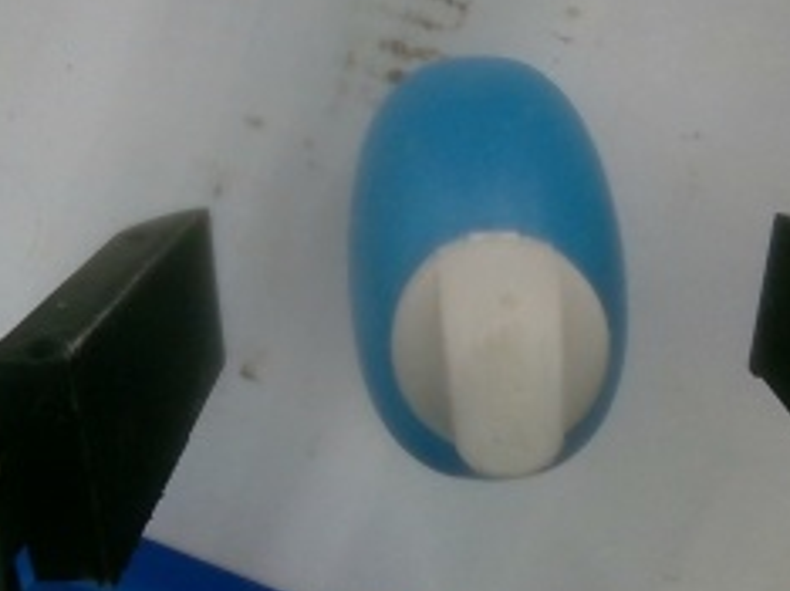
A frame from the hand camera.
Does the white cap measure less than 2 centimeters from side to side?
No
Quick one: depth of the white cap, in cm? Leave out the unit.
10.3
